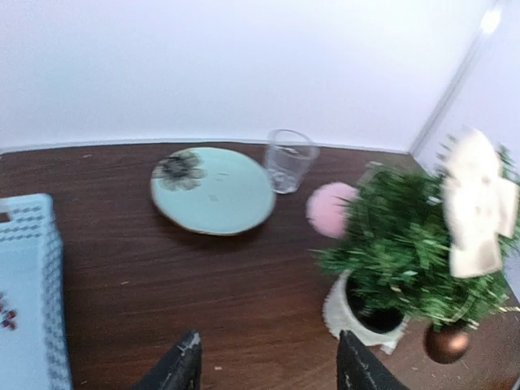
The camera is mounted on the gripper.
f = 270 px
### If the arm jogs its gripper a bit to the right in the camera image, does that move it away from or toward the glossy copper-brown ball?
toward

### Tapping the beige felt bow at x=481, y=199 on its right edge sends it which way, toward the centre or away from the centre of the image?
toward the centre

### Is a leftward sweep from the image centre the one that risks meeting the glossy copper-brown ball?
no

